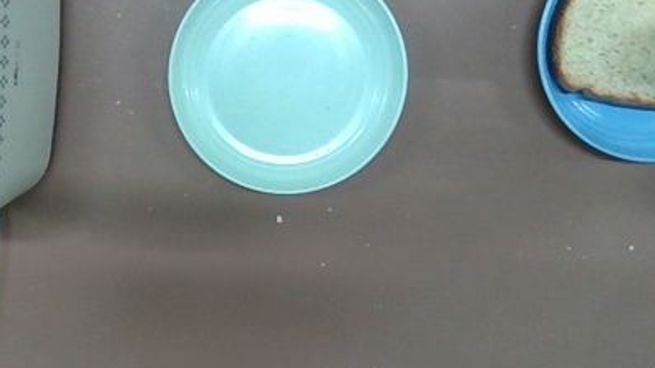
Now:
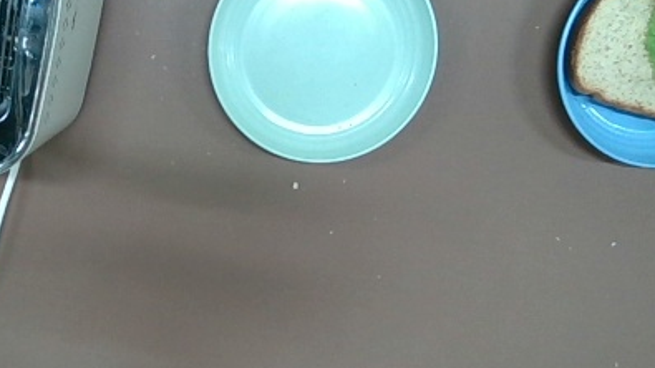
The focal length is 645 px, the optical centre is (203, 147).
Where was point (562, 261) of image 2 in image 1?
[578, 271]
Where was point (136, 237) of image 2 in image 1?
[123, 288]
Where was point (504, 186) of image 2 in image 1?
[502, 197]
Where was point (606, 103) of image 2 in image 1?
[598, 98]
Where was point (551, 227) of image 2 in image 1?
[559, 236]
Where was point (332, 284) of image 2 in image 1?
[332, 318]
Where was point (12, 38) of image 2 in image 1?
out of view
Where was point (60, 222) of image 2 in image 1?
[44, 280]
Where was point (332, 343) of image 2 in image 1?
out of view
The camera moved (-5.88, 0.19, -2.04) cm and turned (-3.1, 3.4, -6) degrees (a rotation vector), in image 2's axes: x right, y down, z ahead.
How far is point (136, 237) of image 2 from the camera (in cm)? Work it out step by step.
Match in image 1: (123, 288)
Lens distortion: small
Without the rotation = (123, 288) rotated by (3.1, -3.4, 6) degrees = (72, 242)
Shift in x = 72 - 136 = -64 px
Pixels from centre = 72 - 203 = -131 px
Depth = (focal length * move right - pixels from centre * move ahead) / shift = (645 * (-5.88) - (-131) * (-2.04)) / (-64) = (-3792.6 - 267.24) / (-64) = -4059.84 / (-64) = 63.4 cm
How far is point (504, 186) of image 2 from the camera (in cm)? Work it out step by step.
Match in image 1: (502, 197)
Lens distortion: small
Without the rotation = (502, 197) rotated by (3.1, -3.4, 6) degrees = (451, 189)
Shift in x = 451 - 504 = -53 px
Pixels from centre = 451 - 203 = 248 px
Depth = (focal length * move right - pixels from centre * move ahead) / shift = (645 * (-5.88) - 248 * (-2.04)) / (-53) = (-3792.6 - (-505.92)) / (-53) = -3286.68 / (-53) = 62.0 cm
